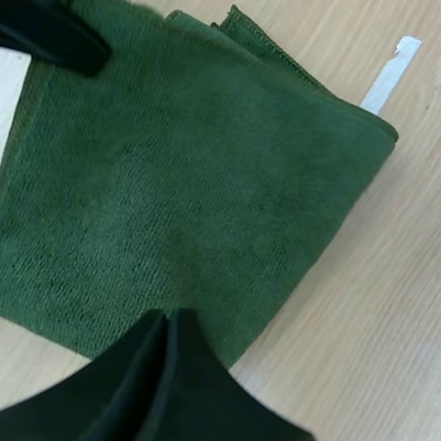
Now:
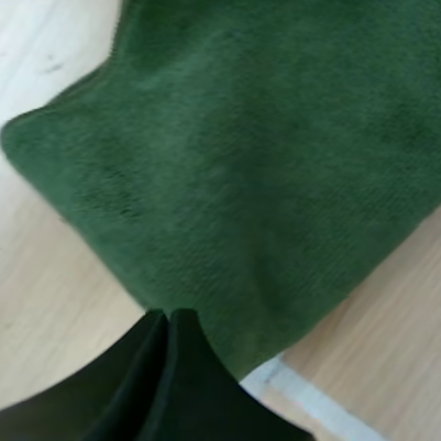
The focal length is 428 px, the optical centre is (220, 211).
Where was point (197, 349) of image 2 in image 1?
on the gripper
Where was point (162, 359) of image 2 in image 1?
on the gripper
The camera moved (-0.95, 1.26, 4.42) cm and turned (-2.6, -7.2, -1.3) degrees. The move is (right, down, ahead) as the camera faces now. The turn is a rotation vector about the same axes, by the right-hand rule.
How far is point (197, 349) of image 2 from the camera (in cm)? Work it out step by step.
Same point in image 1: it moves with the camera, so can't triangulate
Depth ≈ 9.0 cm
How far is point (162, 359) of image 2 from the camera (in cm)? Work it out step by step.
Same point in image 1: it moves with the camera, so can't triangulate
Depth ≈ 9.5 cm
